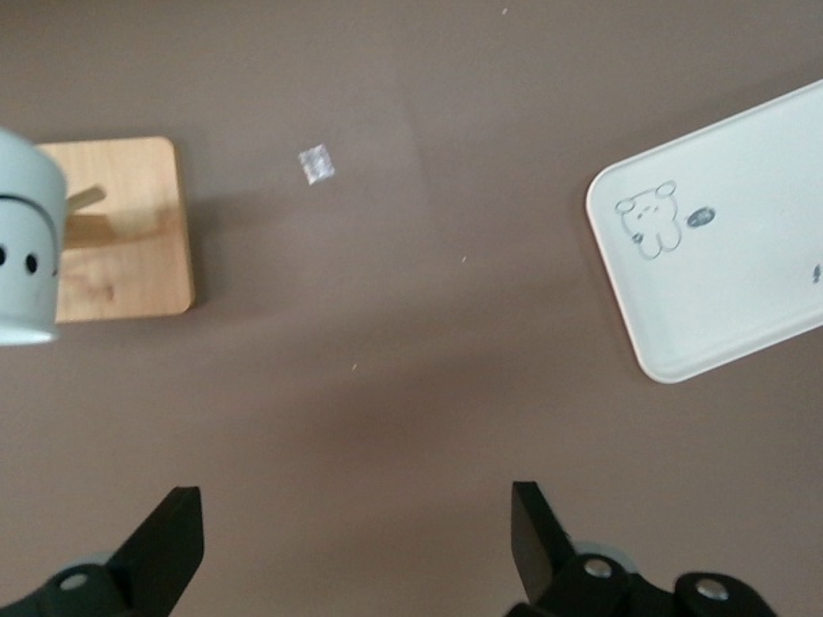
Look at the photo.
Needed: the hand-frame displacement taking the fingertips to the small pale scrap seen at [315, 162]. Give it in centimetres. Digits only. Count right and down and forward as positive. -> (-6.2, -15.8, 33.2)
